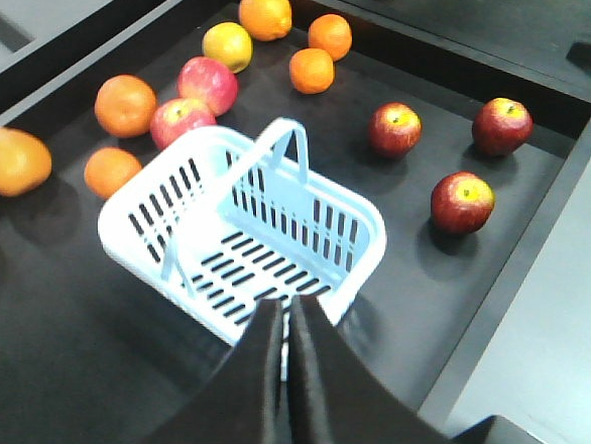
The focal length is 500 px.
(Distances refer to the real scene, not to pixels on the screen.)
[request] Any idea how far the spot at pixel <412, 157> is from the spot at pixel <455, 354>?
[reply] ~324 millimeters
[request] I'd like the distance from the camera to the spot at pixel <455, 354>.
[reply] ~501 millimeters
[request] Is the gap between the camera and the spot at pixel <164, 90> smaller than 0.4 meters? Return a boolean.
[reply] false
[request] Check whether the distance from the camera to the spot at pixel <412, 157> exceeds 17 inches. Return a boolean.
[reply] true
